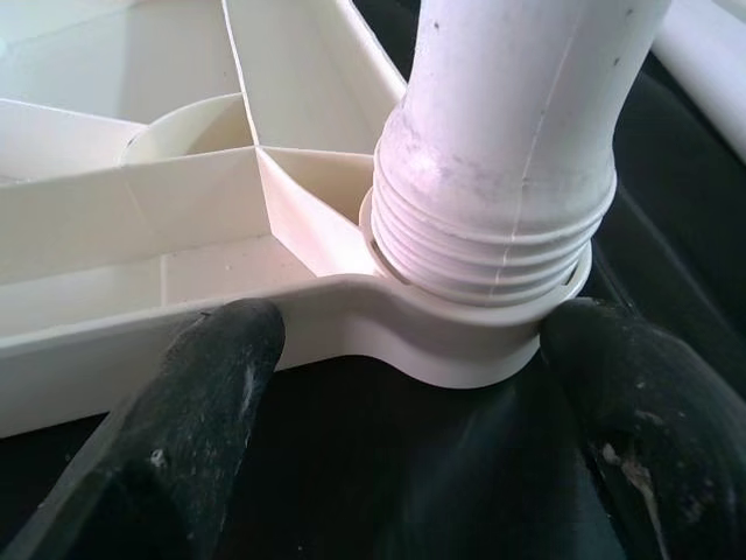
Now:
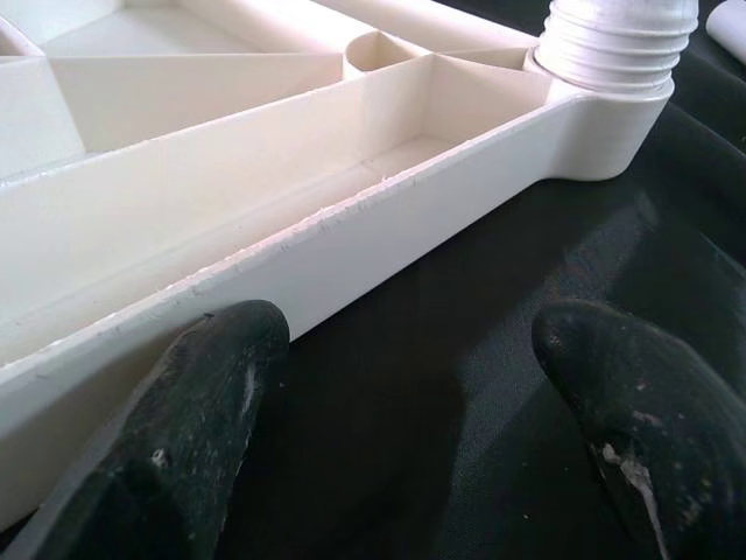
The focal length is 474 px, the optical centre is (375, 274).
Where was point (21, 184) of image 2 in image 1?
out of view
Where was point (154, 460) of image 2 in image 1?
on the gripper
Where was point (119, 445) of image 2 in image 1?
on the gripper
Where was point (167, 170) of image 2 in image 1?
out of view
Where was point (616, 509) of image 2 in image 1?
on the gripper
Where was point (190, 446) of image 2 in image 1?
on the gripper
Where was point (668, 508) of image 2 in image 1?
on the gripper
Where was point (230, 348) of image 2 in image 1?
on the gripper
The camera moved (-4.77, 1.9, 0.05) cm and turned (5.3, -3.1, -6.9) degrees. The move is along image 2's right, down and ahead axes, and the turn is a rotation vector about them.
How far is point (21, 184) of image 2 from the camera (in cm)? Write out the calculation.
Match in image 1: out of view, so can't triangulate
Depth by eye ~ 10.1 cm
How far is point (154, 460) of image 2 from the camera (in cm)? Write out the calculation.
Match in image 1: it moves with the camera, so can't triangulate
Depth by eye ~ 5.6 cm
